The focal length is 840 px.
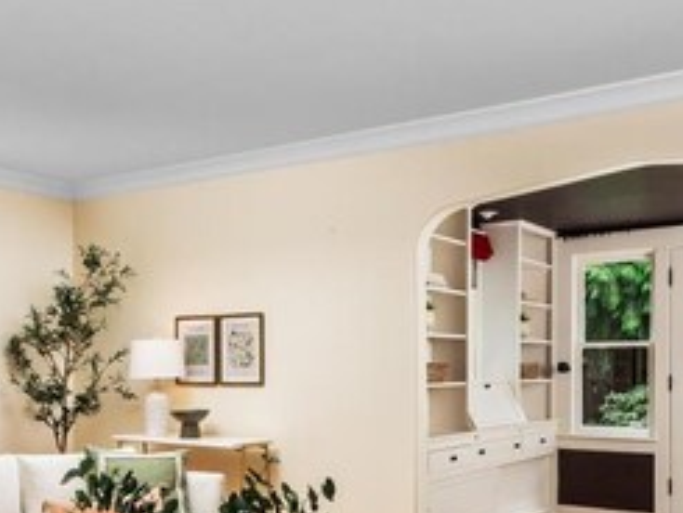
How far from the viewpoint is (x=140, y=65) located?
3903 millimetres

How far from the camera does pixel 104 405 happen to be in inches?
239

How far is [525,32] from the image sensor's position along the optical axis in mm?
3496

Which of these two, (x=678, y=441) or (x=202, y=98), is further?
(x=678, y=441)

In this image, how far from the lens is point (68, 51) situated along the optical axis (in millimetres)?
3747

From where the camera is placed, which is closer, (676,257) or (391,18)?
(391,18)

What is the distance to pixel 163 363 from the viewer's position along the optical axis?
5.28 m

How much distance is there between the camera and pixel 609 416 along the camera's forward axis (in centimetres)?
621

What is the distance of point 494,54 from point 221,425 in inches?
117

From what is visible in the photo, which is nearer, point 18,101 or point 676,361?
point 18,101

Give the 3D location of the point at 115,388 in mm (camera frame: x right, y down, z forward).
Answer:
(-1600, 961, 5968)

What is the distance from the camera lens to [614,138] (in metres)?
4.10

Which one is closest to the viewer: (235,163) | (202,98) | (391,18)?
(391,18)

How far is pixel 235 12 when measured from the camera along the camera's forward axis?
3330 mm

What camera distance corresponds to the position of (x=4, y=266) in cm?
578

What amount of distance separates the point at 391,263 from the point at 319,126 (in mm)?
860

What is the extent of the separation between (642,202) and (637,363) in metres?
1.37

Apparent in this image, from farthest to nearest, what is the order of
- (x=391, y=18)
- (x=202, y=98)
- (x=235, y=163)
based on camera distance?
(x=235, y=163), (x=202, y=98), (x=391, y=18)

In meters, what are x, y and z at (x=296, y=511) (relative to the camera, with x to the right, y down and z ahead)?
(-0.12, 0.67, 2.13)

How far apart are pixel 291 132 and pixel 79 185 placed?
6.92ft

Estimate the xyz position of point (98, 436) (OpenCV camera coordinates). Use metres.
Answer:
(-1.76, 1.32, 6.06)

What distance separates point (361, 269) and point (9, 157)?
2.40 metres

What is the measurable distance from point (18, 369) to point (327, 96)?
300cm
